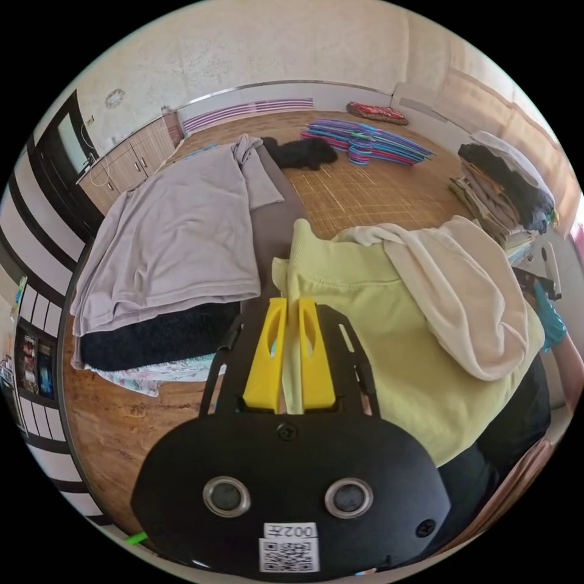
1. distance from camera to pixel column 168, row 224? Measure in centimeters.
Approximately 27.1 cm.
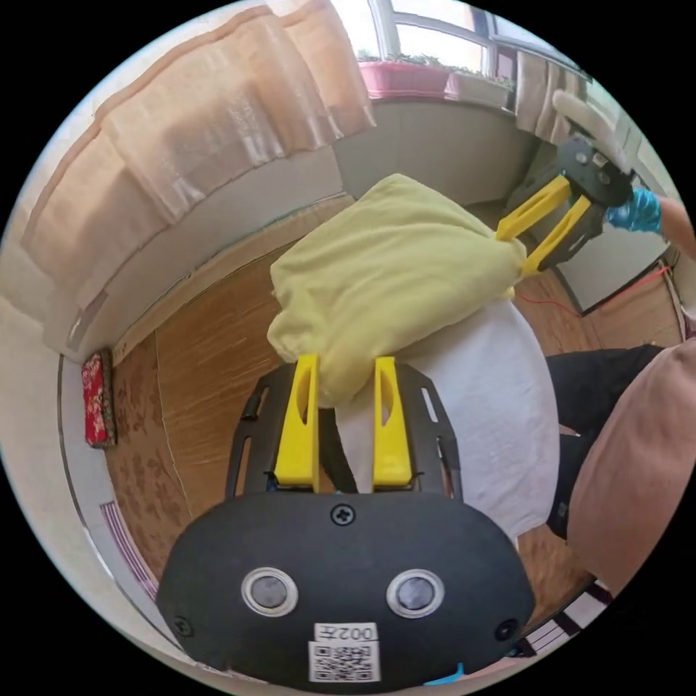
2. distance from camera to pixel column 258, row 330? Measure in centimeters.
Approximately 62.8 cm.
